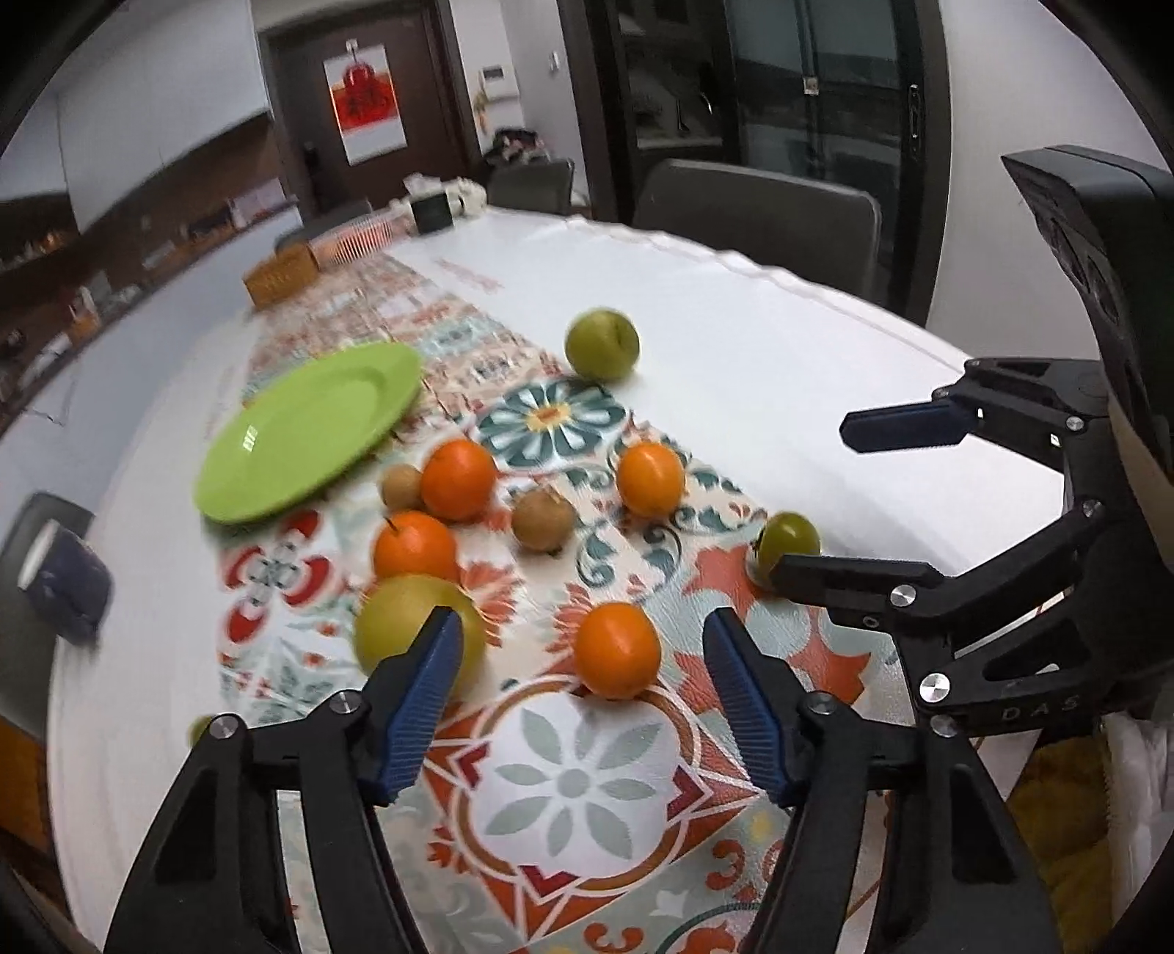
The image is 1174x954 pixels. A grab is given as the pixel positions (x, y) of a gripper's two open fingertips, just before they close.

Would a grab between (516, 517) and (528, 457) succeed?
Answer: No

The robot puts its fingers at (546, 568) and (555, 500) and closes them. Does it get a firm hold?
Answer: Yes

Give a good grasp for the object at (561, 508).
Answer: [[555, 486], [555, 583]]

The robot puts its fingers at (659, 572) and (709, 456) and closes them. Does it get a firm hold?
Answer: No

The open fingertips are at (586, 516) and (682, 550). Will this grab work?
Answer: No

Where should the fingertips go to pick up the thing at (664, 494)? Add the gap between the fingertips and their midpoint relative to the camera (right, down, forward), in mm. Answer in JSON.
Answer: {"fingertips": [[594, 498], [707, 494]], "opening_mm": 54, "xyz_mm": [33, -2, 213]}

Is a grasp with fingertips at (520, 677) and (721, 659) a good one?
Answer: Yes

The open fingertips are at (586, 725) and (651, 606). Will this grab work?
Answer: Yes

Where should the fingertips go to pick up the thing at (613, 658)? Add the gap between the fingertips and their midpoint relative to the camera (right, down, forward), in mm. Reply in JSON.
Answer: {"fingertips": [[549, 674], [688, 649]], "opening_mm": 52, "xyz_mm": [14, 60, 159]}

